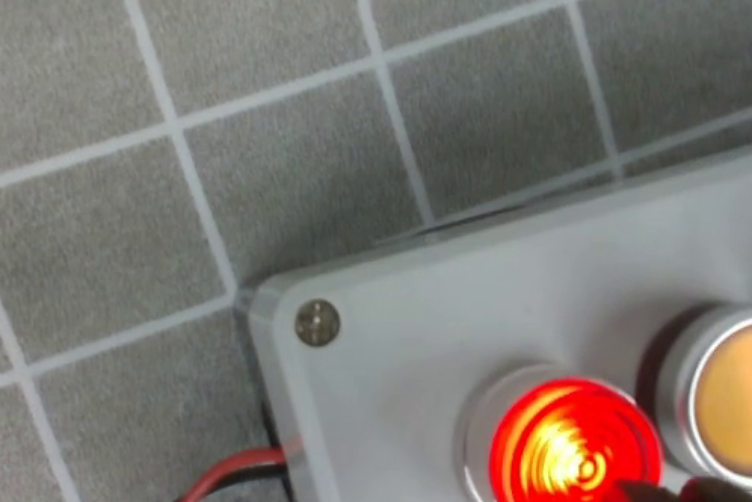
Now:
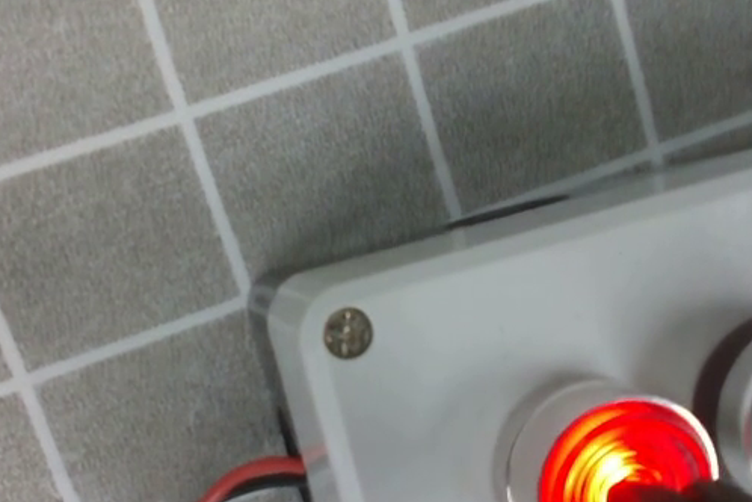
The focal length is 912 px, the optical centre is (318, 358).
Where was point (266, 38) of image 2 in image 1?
[250, 56]
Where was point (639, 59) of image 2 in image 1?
[598, 76]
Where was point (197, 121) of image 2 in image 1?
[185, 132]
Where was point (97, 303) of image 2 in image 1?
[92, 300]
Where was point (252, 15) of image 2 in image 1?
[237, 36]
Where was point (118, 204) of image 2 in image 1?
[112, 209]
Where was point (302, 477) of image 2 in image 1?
[283, 466]
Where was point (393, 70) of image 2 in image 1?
[368, 86]
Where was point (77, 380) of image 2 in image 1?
[73, 372]
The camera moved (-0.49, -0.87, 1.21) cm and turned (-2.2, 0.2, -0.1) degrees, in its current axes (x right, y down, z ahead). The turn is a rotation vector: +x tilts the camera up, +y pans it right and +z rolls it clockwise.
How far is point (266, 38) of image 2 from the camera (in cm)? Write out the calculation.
Match in image 1: (250, 56)
Lens distortion: small
With the camera's turn undone = (250, 56) rotated by (2.2, -0.2, 0.1) degrees = (246, 16)
Shift in y = 16 − 38 = -22 px
Pixels from centre = 16 − 358 = -342 px
Depth = (focal length × move down − pixels from centre × move ahead) ÷ shift = (912 × (-0.87) − (-342) × 1.21) ÷ (-22) = (-793.44 − (-413.82)) ÷ (-22) = -379.62 ÷ (-22) = 17.3 cm
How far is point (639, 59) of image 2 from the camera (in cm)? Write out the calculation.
Match in image 1: (598, 76)
Lens distortion: small
With the camera's turn undone = (598, 76) rotated by (2.2, -0.2, 0.1) degrees = (599, 38)
Shift in x = 599 − 639 = -40 px
Pixels from centre = 599 − 318 = 281 px
Depth = (focal length × move right − pixels from centre × move ahead) ÷ shift = (912 × (-0.49) − 281 × 1.21) ÷ (-40) = (-446.88 − 340.01) ÷ (-40) = -786.89 ÷ (-40) = 19.7 cm
